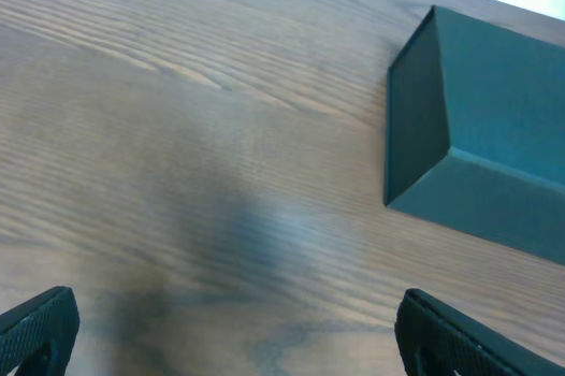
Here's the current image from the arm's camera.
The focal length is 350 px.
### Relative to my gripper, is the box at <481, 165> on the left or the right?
right

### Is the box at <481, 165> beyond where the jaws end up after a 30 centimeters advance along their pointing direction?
No

